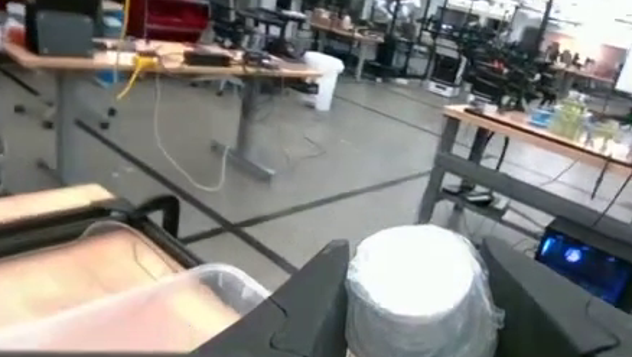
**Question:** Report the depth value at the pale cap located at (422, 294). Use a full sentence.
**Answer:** In camera coordinates, the pale cap located at (422, 294) has a depth of 0.08m.

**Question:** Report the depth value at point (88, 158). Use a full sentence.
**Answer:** In camera coordinates, point (88, 158) has a depth of 3.11m.

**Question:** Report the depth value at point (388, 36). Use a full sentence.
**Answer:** In camera coordinates, point (388, 36) has a depth of 6.09m.

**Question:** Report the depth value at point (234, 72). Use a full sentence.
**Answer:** In camera coordinates, point (234, 72) has a depth of 2.81m.

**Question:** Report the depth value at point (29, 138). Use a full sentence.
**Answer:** In camera coordinates, point (29, 138) has a depth of 3.17m.

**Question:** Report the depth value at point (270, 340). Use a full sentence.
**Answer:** In camera coordinates, point (270, 340) has a depth of 0.06m.

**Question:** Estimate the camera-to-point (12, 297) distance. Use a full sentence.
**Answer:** Relative to the camera, point (12, 297) sits at a depth of 0.65m.

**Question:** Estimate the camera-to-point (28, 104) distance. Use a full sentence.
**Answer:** Measured from the camera, point (28, 104) is 3.72m away.

